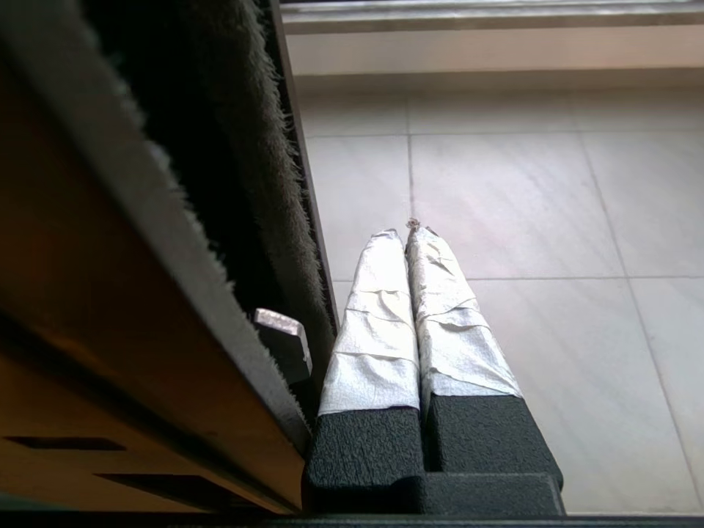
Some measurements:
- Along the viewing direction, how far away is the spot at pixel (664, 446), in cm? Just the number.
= 106.5
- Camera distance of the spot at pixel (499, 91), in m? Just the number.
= 1.702
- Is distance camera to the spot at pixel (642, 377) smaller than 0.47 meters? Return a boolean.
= false
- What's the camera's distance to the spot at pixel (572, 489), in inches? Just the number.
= 40.5
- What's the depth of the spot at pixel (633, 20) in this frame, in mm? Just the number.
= 1491
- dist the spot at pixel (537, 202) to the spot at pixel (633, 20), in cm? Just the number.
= 67.2
